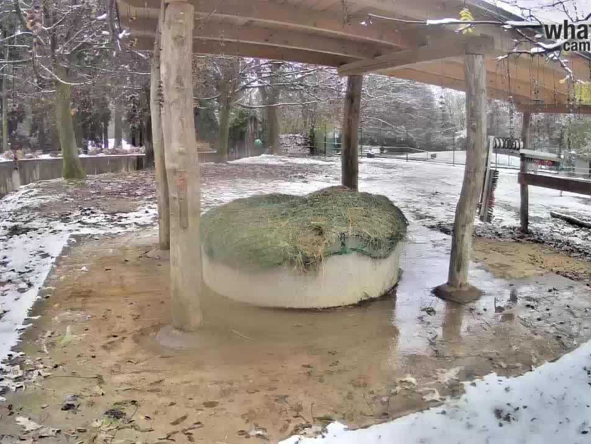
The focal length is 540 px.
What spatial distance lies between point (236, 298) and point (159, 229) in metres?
2.42

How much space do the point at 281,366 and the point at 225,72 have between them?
14948mm

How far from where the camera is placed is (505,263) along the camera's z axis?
25.9 ft

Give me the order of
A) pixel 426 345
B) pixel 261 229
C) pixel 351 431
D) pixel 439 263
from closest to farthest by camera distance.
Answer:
1. pixel 351 431
2. pixel 426 345
3. pixel 261 229
4. pixel 439 263

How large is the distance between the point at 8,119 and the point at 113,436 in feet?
92.2

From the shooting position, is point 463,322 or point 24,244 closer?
point 463,322

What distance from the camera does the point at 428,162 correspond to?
28376 mm

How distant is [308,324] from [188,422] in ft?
6.56

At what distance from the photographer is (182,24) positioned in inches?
172

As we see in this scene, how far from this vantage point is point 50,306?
17.9 ft

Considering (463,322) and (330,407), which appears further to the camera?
(463,322)

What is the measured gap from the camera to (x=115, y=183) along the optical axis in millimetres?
15949

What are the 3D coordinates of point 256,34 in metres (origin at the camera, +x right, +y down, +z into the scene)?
(-0.55, -2.59, 7.52)

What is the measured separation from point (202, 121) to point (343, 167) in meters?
17.6

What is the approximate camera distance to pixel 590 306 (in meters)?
6.08

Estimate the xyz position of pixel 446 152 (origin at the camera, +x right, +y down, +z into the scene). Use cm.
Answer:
(856, -399, 3166)

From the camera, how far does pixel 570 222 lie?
1130cm

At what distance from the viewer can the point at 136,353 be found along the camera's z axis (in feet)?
14.4

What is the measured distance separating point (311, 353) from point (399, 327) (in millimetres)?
1095

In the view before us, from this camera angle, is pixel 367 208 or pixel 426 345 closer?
pixel 426 345

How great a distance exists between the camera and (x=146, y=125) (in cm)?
2006

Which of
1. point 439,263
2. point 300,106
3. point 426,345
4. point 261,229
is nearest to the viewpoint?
point 426,345

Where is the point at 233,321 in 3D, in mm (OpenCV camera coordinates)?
(-594, 952, 5167)
